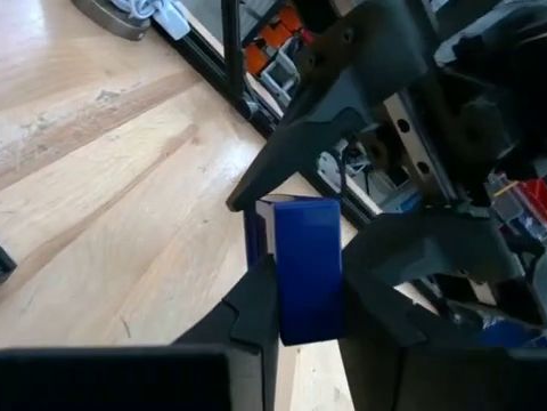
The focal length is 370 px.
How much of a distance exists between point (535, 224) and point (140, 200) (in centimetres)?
547.1

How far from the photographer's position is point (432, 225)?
14.6 cm

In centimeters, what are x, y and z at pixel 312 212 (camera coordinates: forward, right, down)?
(8.8, 0.9, 0.2)

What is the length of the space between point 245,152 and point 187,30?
182 millimetres

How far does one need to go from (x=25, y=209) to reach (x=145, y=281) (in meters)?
0.081

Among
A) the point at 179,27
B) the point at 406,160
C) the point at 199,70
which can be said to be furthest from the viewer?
the point at 199,70

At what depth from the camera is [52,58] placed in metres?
0.306

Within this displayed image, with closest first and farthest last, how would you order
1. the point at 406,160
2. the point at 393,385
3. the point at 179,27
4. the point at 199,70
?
1. the point at 393,385
2. the point at 406,160
3. the point at 179,27
4. the point at 199,70

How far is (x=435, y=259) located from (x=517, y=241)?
42 mm

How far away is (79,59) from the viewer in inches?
13.07

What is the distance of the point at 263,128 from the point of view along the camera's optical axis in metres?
0.536

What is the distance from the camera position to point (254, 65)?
2395 millimetres

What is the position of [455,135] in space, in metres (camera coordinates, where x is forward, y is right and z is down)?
(0.145, 0.071, -0.027)

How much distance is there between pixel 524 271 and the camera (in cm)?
14.5

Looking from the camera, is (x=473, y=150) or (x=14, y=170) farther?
(x=14, y=170)

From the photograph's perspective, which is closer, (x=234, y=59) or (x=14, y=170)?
(x=14, y=170)

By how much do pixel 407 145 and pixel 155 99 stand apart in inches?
12.02

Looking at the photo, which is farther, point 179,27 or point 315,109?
point 179,27

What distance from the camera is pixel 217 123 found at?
1.509 feet

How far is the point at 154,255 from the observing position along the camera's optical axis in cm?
25.8

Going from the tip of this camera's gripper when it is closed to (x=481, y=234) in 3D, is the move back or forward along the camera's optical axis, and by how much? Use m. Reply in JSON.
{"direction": "forward", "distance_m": 0.027}

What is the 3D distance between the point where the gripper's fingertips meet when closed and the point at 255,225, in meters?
0.026

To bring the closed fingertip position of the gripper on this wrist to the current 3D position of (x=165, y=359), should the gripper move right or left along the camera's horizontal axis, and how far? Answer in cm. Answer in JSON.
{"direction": "left", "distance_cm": 1.9}

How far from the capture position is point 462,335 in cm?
6.1

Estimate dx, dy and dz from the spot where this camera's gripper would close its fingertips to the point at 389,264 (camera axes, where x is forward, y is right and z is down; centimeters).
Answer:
(2.7, 3.3, 0.2)

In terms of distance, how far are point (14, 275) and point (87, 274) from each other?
3.7 cm

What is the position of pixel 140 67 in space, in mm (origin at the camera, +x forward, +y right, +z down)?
(405, -147, -152)
